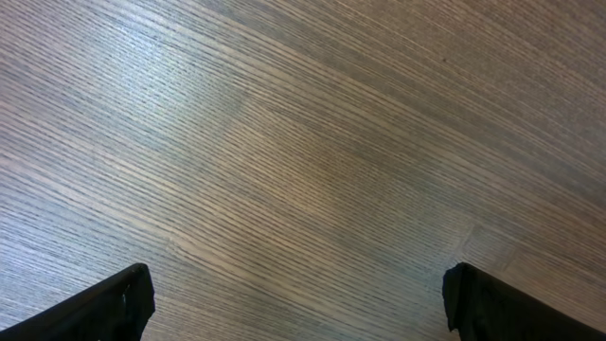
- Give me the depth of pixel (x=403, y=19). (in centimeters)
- 17.5 cm
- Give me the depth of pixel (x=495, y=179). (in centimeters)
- 19.5 cm
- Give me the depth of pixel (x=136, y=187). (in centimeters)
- 16.9 cm
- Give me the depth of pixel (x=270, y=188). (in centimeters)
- 17.8 cm
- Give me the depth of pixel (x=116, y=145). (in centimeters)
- 16.5 cm
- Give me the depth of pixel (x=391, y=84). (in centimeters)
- 17.9 cm
